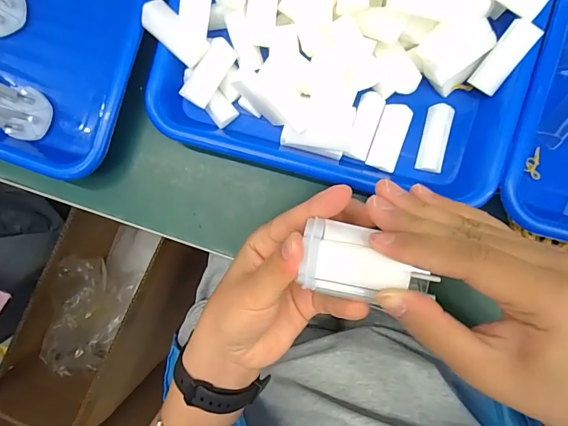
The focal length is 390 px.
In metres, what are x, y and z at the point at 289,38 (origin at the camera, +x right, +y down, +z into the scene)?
(0.004, -0.116, 0.260)

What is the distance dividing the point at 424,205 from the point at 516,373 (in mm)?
86

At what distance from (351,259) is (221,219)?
5.50 inches

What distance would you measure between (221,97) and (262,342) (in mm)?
173

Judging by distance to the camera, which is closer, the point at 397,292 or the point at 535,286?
the point at 535,286

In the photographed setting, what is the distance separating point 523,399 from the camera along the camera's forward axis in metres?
0.18

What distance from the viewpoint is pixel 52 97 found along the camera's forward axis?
289 millimetres

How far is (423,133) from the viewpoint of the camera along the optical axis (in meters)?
0.29

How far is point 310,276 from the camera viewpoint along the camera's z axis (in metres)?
0.19

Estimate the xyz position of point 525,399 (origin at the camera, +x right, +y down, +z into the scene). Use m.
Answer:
(0.110, 0.085, 0.180)

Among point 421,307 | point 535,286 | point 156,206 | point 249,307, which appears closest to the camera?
point 535,286

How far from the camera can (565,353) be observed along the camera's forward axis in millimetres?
164

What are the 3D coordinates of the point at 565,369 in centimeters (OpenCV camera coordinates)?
(11.8, 6.6, 16.7)

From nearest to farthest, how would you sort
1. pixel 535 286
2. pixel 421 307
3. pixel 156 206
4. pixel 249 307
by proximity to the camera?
pixel 535 286
pixel 421 307
pixel 249 307
pixel 156 206

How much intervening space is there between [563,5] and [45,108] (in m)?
0.37

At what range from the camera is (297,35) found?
0.26 m

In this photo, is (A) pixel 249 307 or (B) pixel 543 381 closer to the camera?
(B) pixel 543 381

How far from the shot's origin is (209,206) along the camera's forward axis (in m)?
0.30

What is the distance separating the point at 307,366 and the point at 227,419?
0.11 metres

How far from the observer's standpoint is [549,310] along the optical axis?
0.16 m

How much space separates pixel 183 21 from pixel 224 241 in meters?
0.16

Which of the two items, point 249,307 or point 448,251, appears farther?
point 249,307

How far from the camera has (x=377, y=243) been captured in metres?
0.18
